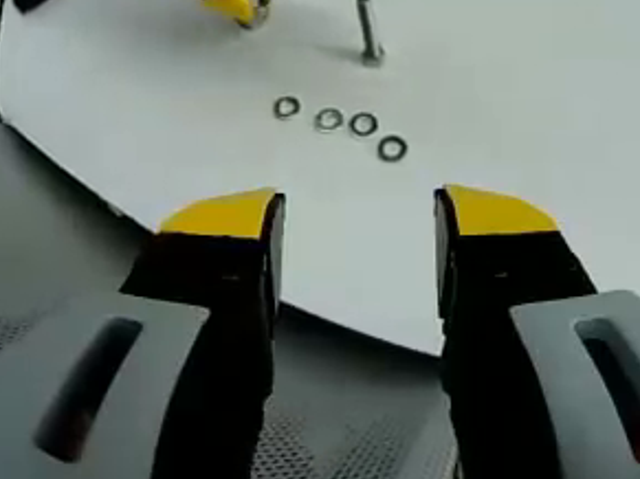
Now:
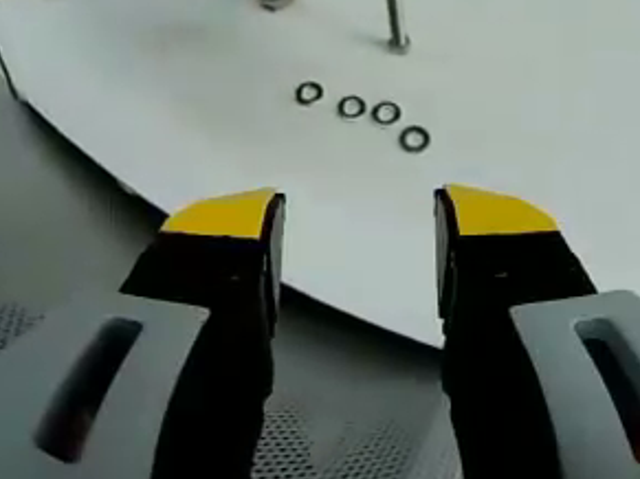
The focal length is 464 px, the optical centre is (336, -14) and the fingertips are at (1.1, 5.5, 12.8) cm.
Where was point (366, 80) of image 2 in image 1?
[342, 92]
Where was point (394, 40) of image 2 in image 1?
[368, 52]
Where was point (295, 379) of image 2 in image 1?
[285, 388]
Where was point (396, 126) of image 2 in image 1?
[374, 136]
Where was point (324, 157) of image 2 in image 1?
[302, 169]
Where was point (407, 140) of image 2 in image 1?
[385, 150]
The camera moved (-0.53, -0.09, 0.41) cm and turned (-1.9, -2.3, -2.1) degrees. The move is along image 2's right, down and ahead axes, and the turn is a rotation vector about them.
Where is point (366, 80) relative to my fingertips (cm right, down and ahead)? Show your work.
Same point in image 1: (342, 92)
Lens distortion: small
Without the rotation = (342, 92) rotated by (1.9, 2.3, 2.1) degrees = (357, 77)
Disparity in x = 357 - 366 = -9 px, too small to triangulate
Estimated depth: about 31.7 cm
Right of the camera = (x - centre x) * depth / focal length = (366 - 336) * 31.7 / 464 = 2.0 cm
Down from the camera = (y - centre y) * depth / focal length = (80 - (-14)) * 31.7 / 464 = 6.4 cm
From the fingertips = (right, down, depth) - fingertips = (2.0, 6.4, 31.7) - (1.1, 5.5, 12.8) = (0.9, 0.9, 18.9) cm
Between the fingers? no
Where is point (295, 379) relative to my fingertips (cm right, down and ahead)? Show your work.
Same point in image 1: (285, 388)
Lens distortion: too large to triangulate
Estimated depth: about 17.6 cm
Right of the camera: about -2.1 cm
Down from the camera: about 20.5 cm
From the fingertips = (right, down, depth) - fingertips = (-2.1, 20.5, 17.6) - (1.1, 5.5, 12.8) = (-3.2, 15.0, 4.8) cm
Between the fingers? no
